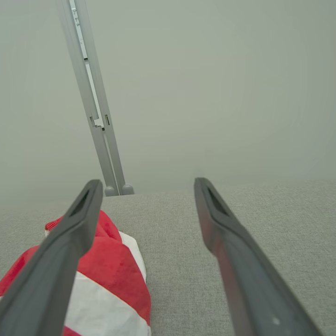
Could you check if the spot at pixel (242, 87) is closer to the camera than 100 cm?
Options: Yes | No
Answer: Yes
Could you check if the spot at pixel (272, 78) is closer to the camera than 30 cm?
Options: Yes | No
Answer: No
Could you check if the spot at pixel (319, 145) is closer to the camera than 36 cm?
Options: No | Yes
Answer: No
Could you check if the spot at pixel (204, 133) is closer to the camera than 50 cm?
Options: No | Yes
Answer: No
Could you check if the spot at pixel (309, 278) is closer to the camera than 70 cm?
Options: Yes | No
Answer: Yes
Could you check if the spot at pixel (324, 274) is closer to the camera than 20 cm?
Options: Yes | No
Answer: No
